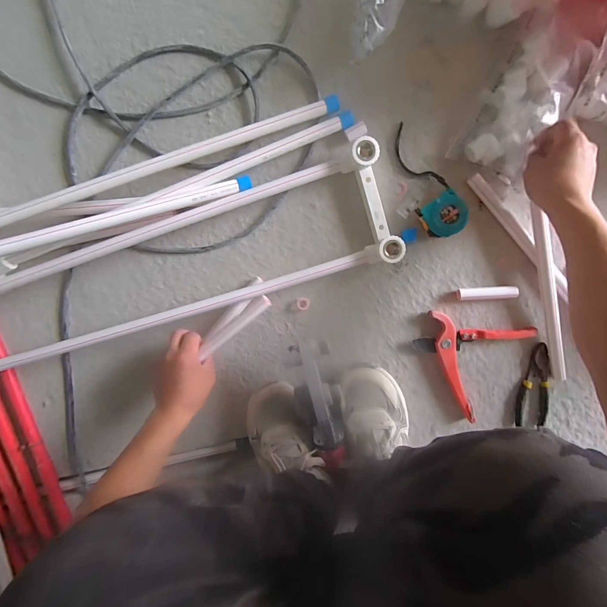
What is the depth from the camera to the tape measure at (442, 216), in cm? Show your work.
Edge pixels: (425, 230), (465, 202)
True size across the line of sight ≈ 7.7 cm
Size in pixels = √((465 - 425)² + (230 - 202)²) = 49 px
Focal length ≈ 330 px
Distance from the camera = focal length · true size / size in pixels = 330 · 7.7 / 49 = 51.9 cm
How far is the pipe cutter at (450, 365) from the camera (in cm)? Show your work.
Edge pixels: (536, 328), (468, 421)
True size across the line of sight ≈ 19.9 cm
Size in pixels = √((536 - 468)² + (421 - 328)²) = 115 px
Distance from the camera = focal length · true size / size in pixels = 330 · 19.9 / 115 = 57.1 cm
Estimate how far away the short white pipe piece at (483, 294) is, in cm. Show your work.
Edge pixels: (455, 295), (519, 291)
True size across the line of sight ≈ 10.6 cm
Size in pixels = √((519 - 455)² + (295 - 291)²) = 64 px
Distance from the camera = focal length · true size / size in pixels = 330 · 10.6 / 64 = 54.7 cm
